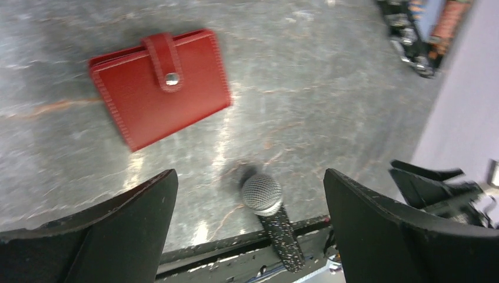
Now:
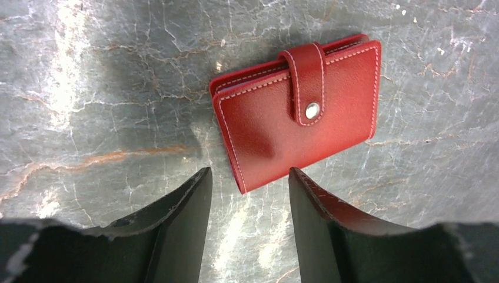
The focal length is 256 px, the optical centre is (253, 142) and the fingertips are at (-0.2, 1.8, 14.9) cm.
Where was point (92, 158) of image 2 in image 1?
[41, 107]
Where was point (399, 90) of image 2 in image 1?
[270, 49]
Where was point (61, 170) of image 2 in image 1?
[16, 117]
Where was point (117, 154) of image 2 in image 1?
[61, 104]
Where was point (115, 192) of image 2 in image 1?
[64, 137]
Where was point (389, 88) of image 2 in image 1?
[262, 47]
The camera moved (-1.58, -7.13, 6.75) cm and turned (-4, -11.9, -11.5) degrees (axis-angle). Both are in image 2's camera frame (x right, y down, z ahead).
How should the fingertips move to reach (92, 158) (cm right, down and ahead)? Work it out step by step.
In image 1: (41, 107)
Lens distortion: small
With the camera's turn undone = (41, 107) rotated by (4, 11.9, 11.5) degrees = (127, 62)
Shift in y = 62 - 158 = -96 px
Pixels from centre = 62 - 142 = -80 px
Depth = (focal length * move down - pixels from centre * move ahead) / shift = (256 * (-7.13) - (-80) * 6.75) / (-96) = (-1825.28 - (-540)) / (-96) = -1285.28 / (-96) = 13.4 cm
Right of the camera ≈ -8.6 cm
Down from the camera ≈ 0.9 cm
From the fingertips = (right, down, depth) - fingertips = (-8.6, 0.9, 13.4) - (-0.2, 1.8, 14.9) = (-8.4, -0.9, -1.5) cm
Between the fingers? no
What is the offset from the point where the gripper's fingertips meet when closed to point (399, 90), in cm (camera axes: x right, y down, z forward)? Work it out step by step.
In image 1: (270, 49)
Lens distortion: small
With the camera's turn undone = (270, 49) rotated by (4, 11.9, 11.5) degrees = (348, 35)
Shift in y = 35 - 90 = -55 px
Pixels from centre = 35 - 142 = -107 px
Depth = (focal length * move down - pixels from centre * move ahead) / shift = (256 * (-7.13) - (-107) * 6.75) / (-55) = (-1825.28 - (-722.25)) / (-55) = -1103.03 / (-55) = 20.1 cm
Right of the camera = (x - centre x) * depth / focal length = (399 - 253) * 20.1 / 256 = 11.5 cm
Down from the camera = (y - centre y) * depth / focal length = (90 - 142) * 20.1 / 256 = -4.1 cm
From the fingertips = (right, down, depth) - fingertips = (11.5, -4.1, 20.1) - (-0.2, 1.8, 14.9) = (11.7, -5.9, 5.2) cm
Between the fingers? no
